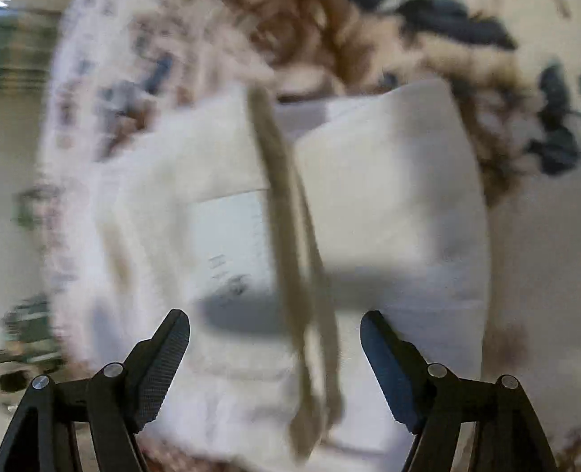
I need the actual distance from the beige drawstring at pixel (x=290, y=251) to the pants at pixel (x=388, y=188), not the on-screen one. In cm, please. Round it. Best guess: 5 centimetres.
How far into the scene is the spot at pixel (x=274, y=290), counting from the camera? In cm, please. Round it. 13 centimetres from the camera.
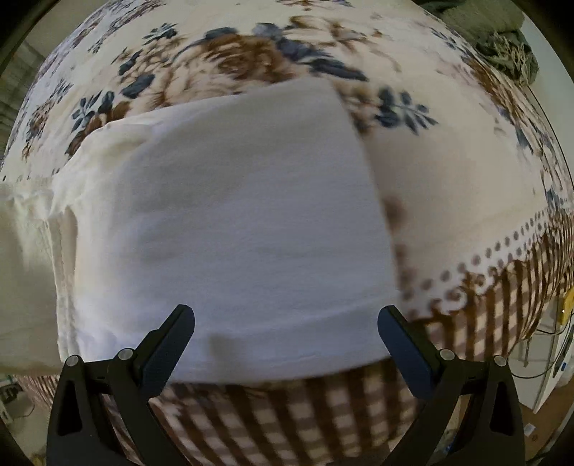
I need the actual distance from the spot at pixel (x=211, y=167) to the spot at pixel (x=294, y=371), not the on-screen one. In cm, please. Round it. Best guess: 15 centimetres.
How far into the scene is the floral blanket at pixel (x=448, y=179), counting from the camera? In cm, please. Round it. 15 centimetres from the camera.
